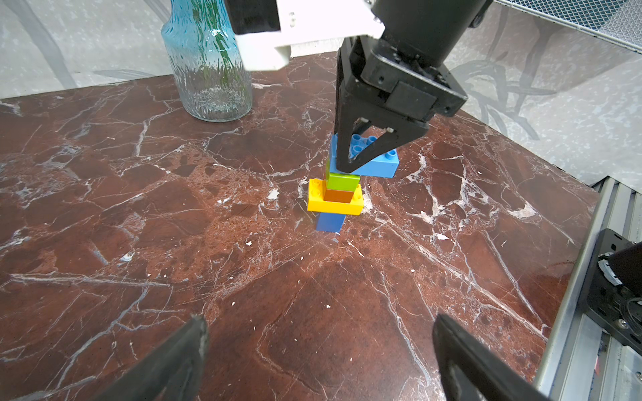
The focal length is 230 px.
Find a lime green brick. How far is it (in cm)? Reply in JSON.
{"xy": [337, 181], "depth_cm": 23.5}
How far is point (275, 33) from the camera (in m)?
0.132
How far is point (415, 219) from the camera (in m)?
0.336
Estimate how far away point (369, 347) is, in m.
0.224
